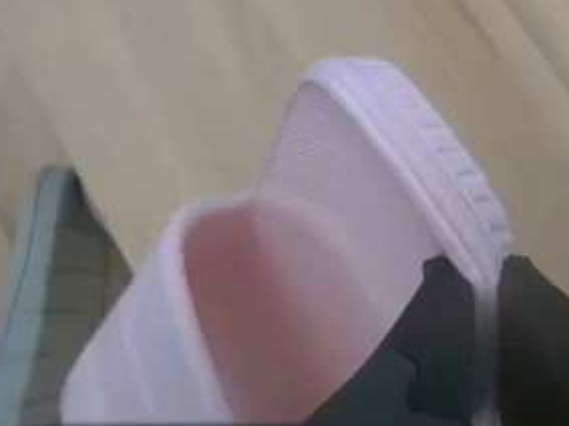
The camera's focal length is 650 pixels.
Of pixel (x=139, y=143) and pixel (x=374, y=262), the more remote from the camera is pixel (x=139, y=143).
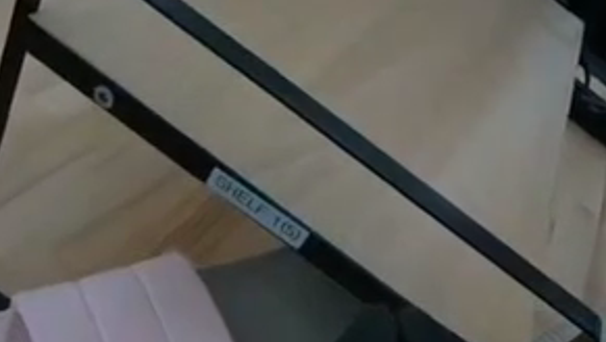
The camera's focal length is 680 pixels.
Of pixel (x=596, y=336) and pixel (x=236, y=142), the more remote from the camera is pixel (x=236, y=142).
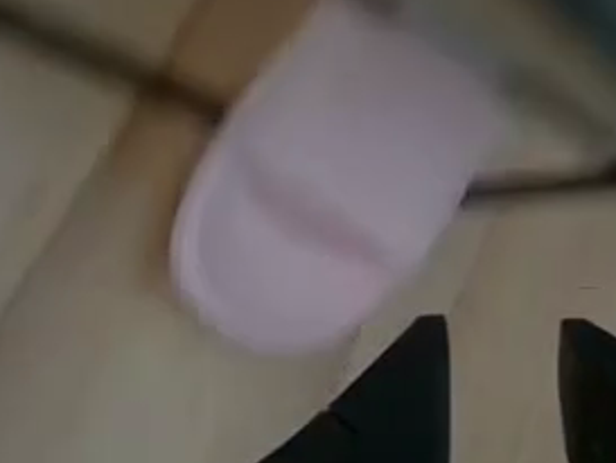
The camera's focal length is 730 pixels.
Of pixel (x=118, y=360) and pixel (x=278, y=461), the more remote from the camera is pixel (x=118, y=360).
